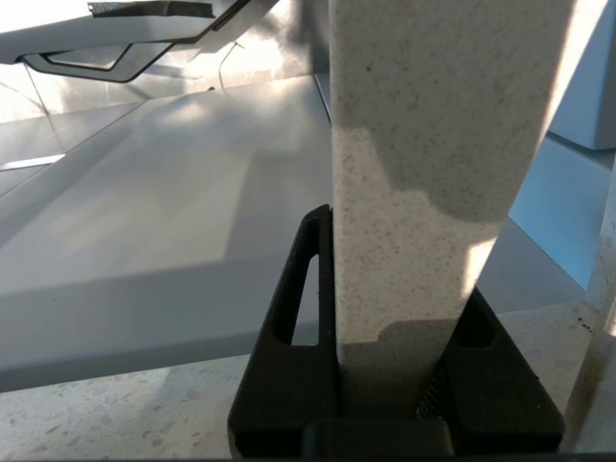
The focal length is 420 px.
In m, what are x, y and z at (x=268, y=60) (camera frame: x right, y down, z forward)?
(-0.079, -0.345, 0.852)

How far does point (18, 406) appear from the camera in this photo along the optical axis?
0.422 ft

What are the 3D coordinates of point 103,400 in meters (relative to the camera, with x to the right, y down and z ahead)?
(-0.061, 0.051, 0.126)

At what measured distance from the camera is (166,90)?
2.836 ft

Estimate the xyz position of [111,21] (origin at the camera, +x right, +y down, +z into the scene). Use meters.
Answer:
(-0.269, -0.287, 0.584)

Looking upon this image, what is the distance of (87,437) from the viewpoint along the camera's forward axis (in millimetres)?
116

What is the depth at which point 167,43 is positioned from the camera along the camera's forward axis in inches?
23.83

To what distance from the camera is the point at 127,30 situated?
0.591 m

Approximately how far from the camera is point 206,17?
57.3cm

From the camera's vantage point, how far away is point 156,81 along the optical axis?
0.865 meters

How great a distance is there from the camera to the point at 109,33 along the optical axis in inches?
23.62

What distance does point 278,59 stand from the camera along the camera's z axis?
85.4cm
